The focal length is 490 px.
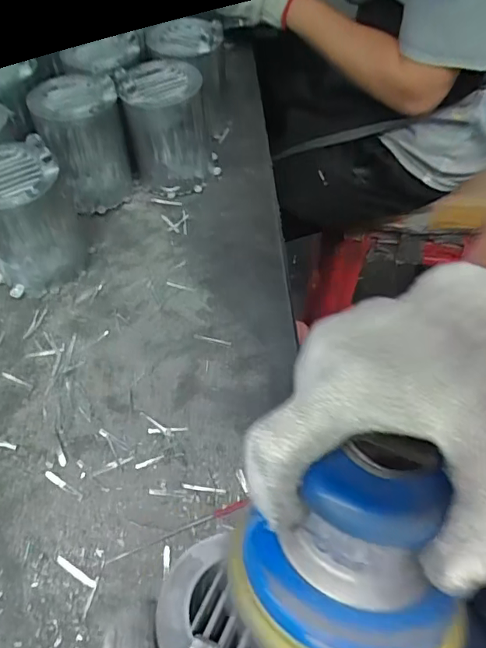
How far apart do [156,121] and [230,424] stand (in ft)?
1.039

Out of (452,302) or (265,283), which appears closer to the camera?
(452,302)

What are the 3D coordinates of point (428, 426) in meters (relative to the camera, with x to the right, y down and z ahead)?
(0.075, 0.042, 0.200)

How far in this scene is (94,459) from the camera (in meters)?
0.394

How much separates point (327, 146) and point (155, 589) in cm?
68.5

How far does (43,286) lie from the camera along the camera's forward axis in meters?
0.492

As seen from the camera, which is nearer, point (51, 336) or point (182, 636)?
point (182, 636)

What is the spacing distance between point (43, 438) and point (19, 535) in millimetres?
75

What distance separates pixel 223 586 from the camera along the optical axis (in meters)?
0.225

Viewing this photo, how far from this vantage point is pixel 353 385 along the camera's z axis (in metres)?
0.199

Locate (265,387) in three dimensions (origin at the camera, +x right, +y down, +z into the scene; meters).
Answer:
(0.019, 0.055, 0.427)

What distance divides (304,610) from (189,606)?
54mm

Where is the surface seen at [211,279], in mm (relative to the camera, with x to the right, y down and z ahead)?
(-32, -45, 502)

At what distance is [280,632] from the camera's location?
20.4 centimetres

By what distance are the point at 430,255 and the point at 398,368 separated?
87.0 centimetres

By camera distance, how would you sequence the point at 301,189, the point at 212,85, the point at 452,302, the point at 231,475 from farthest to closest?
1. the point at 301,189
2. the point at 212,85
3. the point at 231,475
4. the point at 452,302

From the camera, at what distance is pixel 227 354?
0.449 metres

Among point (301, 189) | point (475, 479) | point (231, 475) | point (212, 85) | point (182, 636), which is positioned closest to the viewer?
point (475, 479)

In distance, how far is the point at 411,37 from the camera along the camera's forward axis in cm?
54.0

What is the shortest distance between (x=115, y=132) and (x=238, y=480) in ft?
1.216

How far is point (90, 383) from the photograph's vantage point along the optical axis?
0.433 metres

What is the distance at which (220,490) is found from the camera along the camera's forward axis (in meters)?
0.377

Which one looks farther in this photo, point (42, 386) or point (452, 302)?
point (42, 386)
